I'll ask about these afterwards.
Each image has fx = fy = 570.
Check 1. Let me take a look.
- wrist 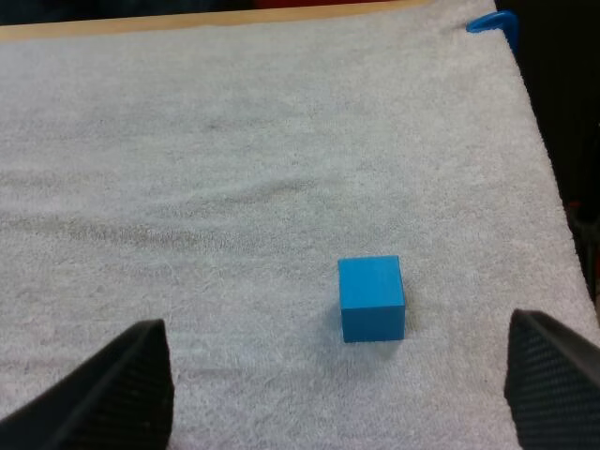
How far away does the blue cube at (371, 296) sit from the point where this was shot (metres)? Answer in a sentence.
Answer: The depth of the blue cube at (371, 296) is 0.337 m.
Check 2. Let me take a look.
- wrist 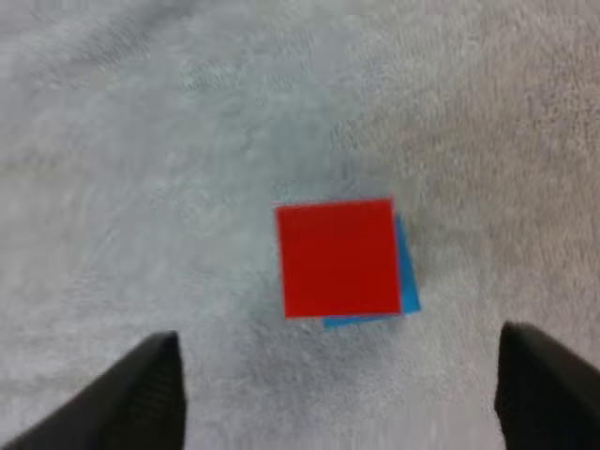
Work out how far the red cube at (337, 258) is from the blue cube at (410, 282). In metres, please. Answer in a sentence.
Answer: The estimated distance from the blue cube at (410, 282) to the red cube at (337, 258) is 0.052 m.
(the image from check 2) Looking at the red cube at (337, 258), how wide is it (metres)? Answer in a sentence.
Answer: To fit around the red cube at (337, 258), the fingers should spread 0.037 m.
